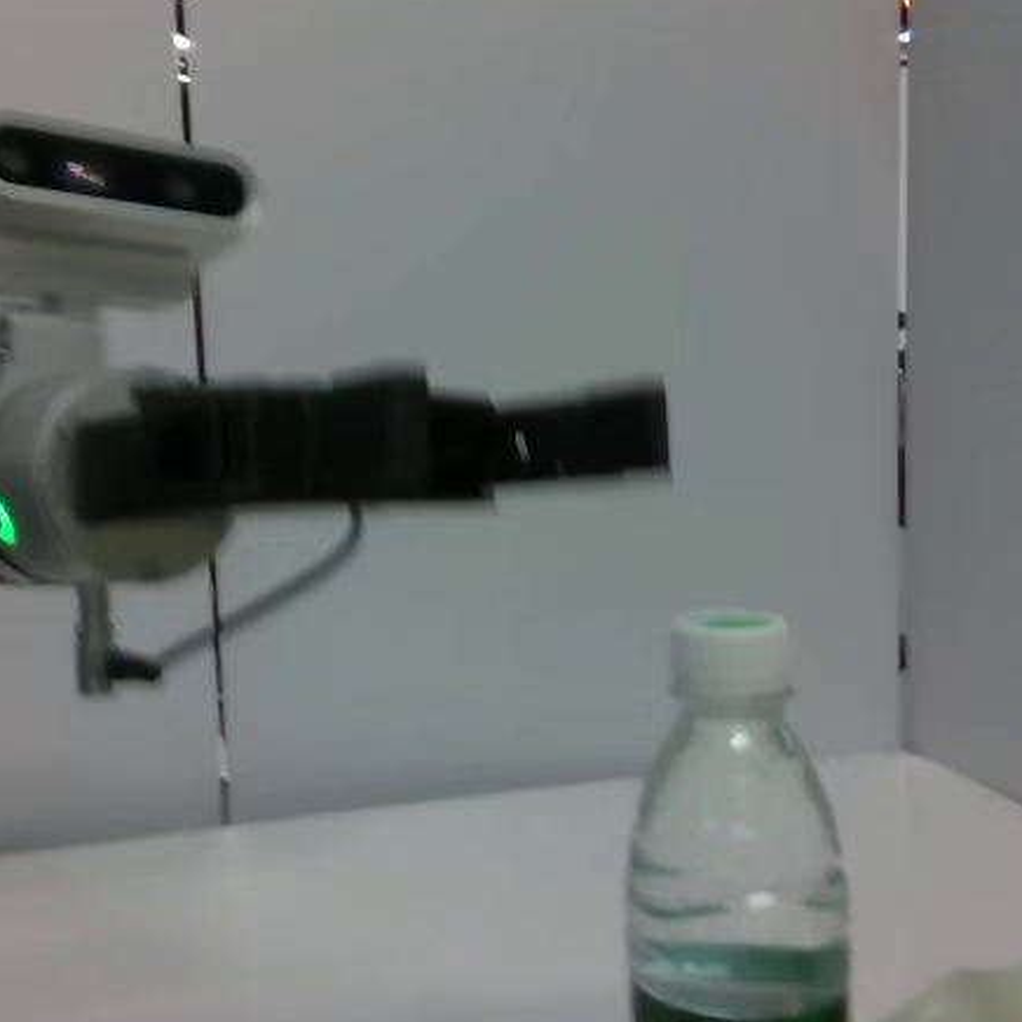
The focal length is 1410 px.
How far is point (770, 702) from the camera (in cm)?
37.1
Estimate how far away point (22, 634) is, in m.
0.74
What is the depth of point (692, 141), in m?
0.78
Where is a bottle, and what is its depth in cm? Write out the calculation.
Position in the image: (734, 859)
Edge pixels: (636, 826), (833, 826)
Apparent span = 833 − 636 = 197 px
True span ≈ 5.2 cm
Depth = focal length × true span / apparent span = 1410 × 5.2 / 197 = 37.2 cm
